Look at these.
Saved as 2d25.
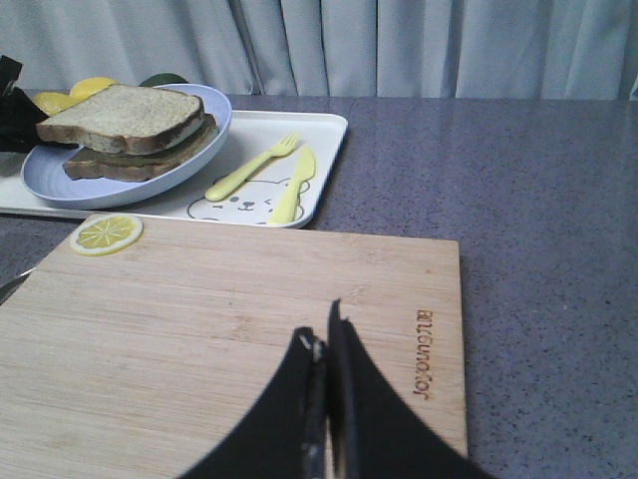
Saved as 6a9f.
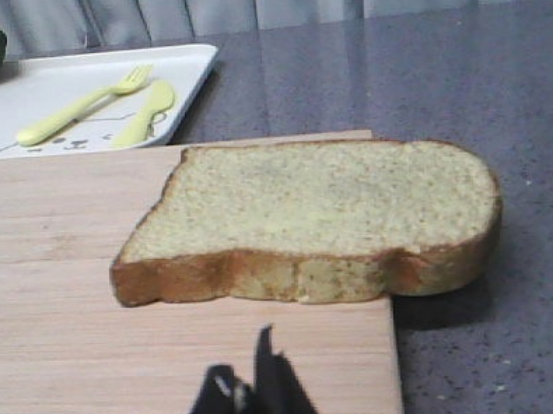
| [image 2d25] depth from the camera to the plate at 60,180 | 51.6 centimeters |
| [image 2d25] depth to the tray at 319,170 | 53.1 centimeters |
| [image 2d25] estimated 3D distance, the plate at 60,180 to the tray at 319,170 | 27.1 centimeters |
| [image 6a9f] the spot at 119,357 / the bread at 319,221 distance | 9.2 centimeters |
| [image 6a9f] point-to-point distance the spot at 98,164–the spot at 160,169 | 4.1 centimeters |
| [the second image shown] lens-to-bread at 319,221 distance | 27.0 centimeters |
